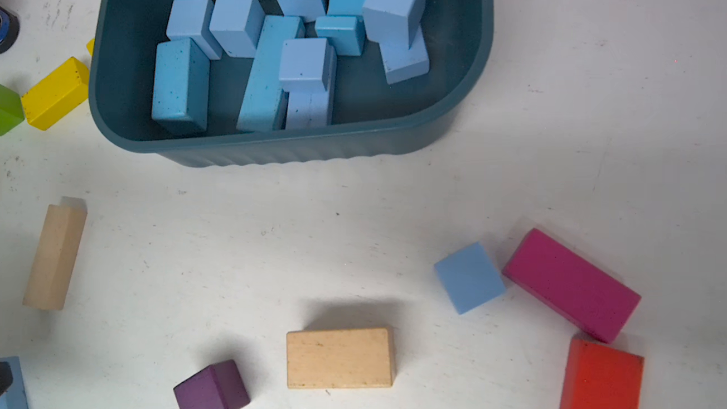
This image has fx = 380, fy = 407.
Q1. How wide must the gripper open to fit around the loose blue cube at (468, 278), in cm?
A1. Probably around 3.0 cm.

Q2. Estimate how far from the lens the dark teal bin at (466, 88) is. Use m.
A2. Around 0.184 m.

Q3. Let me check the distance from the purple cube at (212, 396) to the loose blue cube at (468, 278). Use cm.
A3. Around 16.3 cm.

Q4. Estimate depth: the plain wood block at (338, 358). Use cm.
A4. Depth: 21.0 cm.

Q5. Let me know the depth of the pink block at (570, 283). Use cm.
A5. Roughly 20.3 cm.

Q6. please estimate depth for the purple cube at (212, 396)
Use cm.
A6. Around 22.2 cm.

